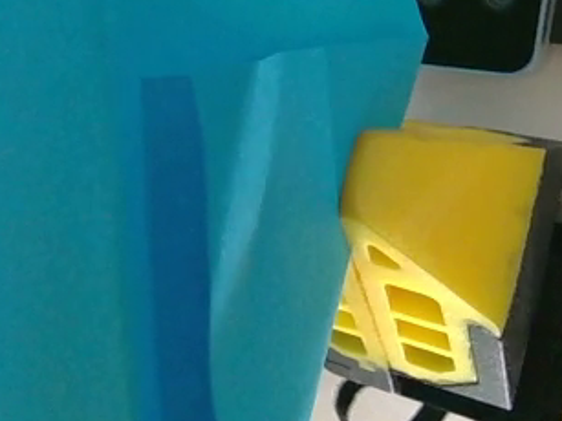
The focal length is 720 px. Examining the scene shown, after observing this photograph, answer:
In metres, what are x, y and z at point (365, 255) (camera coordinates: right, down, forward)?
(0.014, 0.007, 0.124)

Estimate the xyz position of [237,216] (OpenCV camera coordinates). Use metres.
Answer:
(-0.005, 0.001, 0.083)

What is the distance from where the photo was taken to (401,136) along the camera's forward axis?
12.0cm

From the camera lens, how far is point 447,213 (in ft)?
0.400

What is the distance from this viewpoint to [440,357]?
154mm

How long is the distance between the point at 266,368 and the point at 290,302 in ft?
0.034

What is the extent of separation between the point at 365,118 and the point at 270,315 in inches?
1.78

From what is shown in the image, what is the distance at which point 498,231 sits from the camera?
0.410ft

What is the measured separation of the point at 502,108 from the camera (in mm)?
204

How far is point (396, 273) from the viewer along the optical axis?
0.125 m

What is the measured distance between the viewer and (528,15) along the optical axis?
0.619ft

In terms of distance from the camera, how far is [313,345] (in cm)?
10.7

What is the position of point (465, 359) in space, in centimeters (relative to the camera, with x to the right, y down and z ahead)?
(3.5, 2.8, 14.1)

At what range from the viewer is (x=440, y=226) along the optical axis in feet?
0.398
